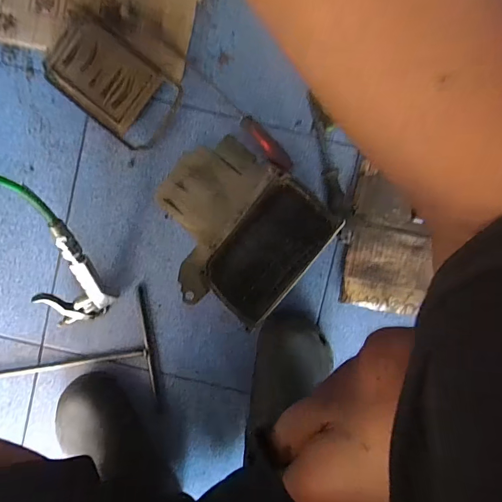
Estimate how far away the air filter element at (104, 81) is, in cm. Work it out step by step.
Endpoints: (58, 36), (169, 129)
True size ≈ 20.2 cm
Size in pixels = √((169 − 58)² + (129 − 36)²) = 145 px
Focal length ≈ 360 px
Distance = focal length × true size / size in pixels = 360 × 20.2 / 145 = 50.2 cm
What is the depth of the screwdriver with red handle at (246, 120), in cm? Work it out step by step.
Endpoints: (187, 62), (292, 171)
True size ≈ 21.4 cm
Size in pixels = √((292 − 187)² + (171 − 62)²) = 151 px
Distance = focal length × true size / size in pixels = 360 × 21.4 / 151 = 51.0 cm
